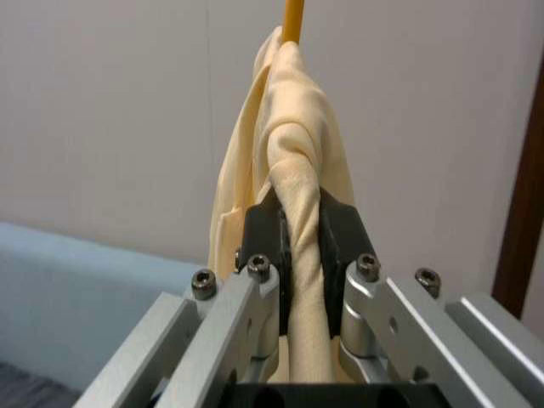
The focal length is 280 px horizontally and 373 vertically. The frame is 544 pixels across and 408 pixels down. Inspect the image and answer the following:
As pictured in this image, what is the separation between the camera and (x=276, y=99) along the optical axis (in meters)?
0.138

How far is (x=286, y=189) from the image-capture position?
0.403ft

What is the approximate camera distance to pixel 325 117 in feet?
0.472

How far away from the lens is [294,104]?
136 millimetres

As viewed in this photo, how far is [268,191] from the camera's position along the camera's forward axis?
13.0cm

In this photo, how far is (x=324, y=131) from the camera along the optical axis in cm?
14.3

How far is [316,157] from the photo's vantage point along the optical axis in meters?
0.135

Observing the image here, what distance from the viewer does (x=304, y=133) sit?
133mm
